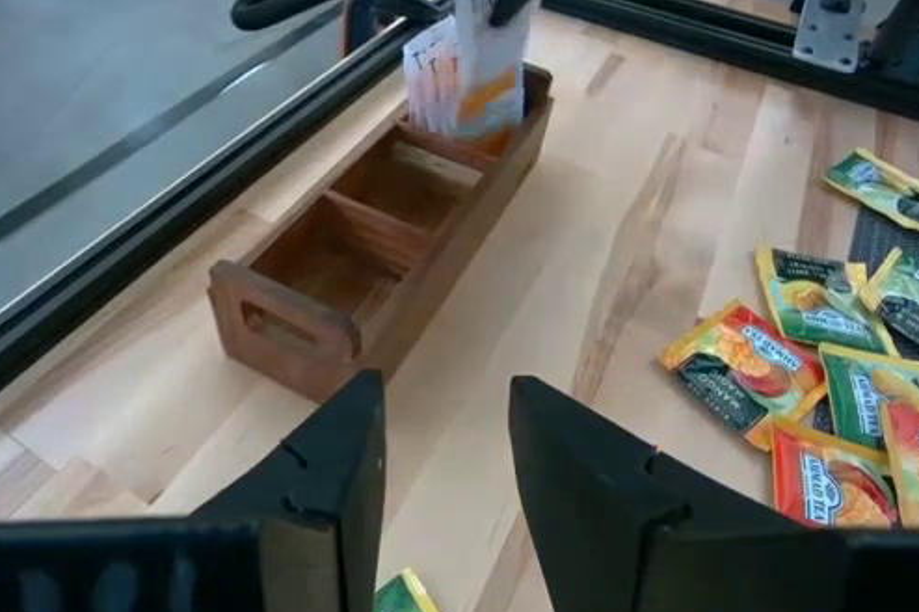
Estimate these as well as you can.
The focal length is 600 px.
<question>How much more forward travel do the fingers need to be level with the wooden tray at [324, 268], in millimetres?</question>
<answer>217 mm</answer>
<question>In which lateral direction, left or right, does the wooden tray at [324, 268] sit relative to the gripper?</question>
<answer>Left</answer>
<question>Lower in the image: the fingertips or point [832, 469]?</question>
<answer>Point [832, 469]</answer>
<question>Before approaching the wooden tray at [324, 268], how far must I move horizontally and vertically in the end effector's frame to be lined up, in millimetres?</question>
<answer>53 mm to the left and 44 mm down</answer>
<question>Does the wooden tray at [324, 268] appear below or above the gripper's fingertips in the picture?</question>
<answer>Above</answer>
